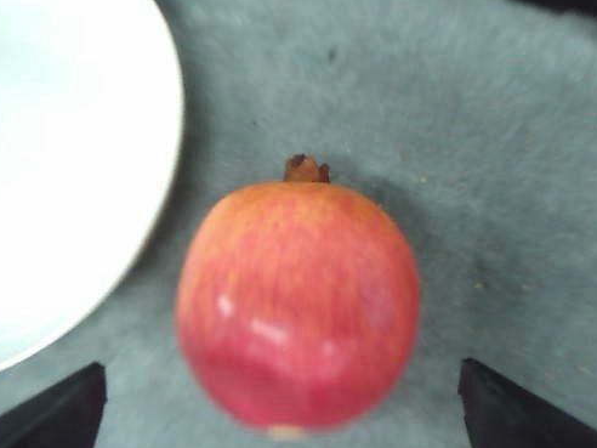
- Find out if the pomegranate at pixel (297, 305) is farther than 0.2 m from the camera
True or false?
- False.
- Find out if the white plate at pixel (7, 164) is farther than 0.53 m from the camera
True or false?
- False.
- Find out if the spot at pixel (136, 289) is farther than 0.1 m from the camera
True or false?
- True.
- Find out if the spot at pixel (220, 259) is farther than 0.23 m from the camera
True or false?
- False.
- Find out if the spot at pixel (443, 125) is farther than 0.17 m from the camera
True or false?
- True.
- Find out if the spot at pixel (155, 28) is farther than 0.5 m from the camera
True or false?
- False.
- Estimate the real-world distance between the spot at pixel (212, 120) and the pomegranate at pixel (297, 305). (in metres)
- 0.121 m.
